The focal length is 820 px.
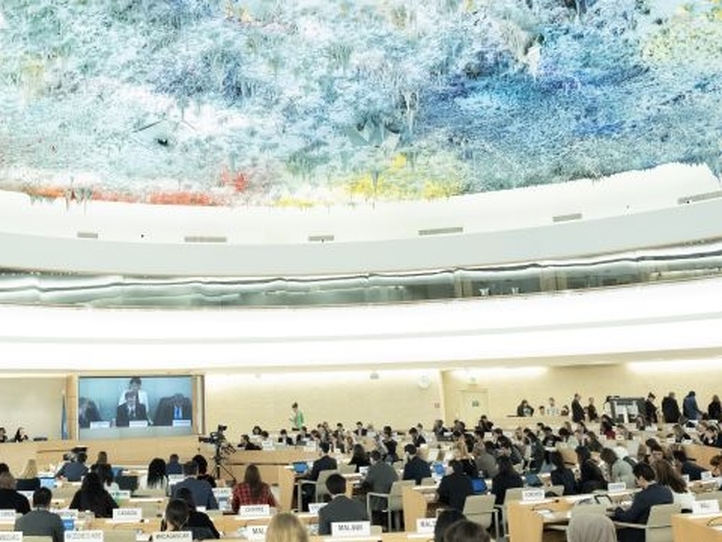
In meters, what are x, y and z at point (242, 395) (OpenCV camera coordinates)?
(-3.11, 3.20, 21.03)

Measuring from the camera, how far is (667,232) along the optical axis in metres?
15.8

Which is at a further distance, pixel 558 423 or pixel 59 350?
pixel 558 423

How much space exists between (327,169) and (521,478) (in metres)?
5.75

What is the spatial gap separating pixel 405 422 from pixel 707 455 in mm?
9103

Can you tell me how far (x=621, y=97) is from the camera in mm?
11773

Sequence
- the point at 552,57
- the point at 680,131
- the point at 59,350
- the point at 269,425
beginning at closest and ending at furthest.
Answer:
the point at 552,57, the point at 680,131, the point at 59,350, the point at 269,425

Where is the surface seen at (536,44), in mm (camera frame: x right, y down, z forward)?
(1894, -2556, 9811)

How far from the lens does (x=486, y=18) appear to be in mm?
9041

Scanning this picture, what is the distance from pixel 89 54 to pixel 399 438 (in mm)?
12588

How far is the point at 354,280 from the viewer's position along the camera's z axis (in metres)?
17.4

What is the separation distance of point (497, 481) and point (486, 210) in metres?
8.63

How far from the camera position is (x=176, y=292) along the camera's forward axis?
16138 millimetres

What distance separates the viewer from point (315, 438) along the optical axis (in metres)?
17.9

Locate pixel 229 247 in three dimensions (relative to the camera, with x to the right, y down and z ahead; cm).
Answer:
(-269, -47, 1630)

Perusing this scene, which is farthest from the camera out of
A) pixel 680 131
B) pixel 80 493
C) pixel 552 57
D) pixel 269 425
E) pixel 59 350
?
pixel 269 425

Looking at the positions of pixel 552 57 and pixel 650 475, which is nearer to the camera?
pixel 650 475

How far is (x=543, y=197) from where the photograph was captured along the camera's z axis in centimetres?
1708

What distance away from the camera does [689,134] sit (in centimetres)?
1359

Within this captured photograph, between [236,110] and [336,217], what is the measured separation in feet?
22.3

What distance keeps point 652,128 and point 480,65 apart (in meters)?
4.09

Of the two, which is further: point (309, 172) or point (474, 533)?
point (309, 172)

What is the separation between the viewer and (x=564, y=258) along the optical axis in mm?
16682
